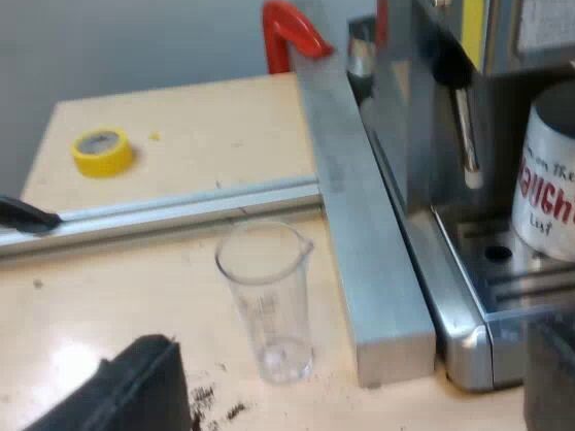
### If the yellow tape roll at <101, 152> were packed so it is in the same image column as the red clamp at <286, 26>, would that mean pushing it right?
yes

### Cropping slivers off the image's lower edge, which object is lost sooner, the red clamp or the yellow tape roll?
the yellow tape roll

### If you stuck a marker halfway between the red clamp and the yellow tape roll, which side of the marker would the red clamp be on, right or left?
right

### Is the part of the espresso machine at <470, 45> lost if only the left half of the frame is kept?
yes

